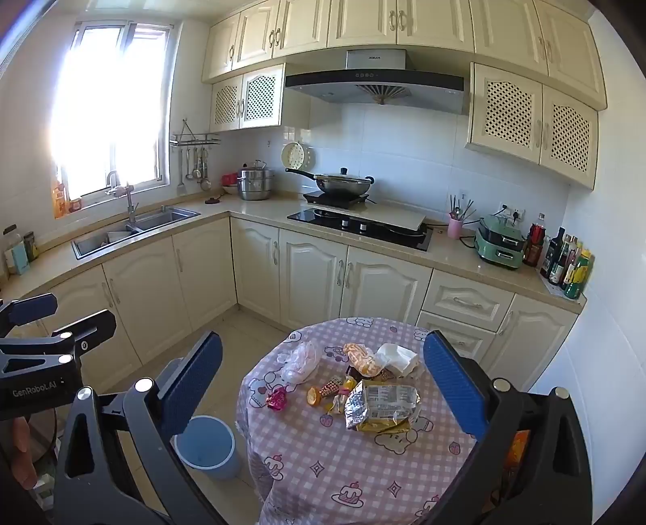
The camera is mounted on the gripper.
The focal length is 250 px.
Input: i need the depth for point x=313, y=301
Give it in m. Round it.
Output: 1.4m
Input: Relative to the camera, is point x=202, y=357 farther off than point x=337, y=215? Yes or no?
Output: no
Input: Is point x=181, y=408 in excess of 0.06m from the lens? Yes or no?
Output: yes
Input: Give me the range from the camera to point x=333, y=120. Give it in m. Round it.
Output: 1.5m
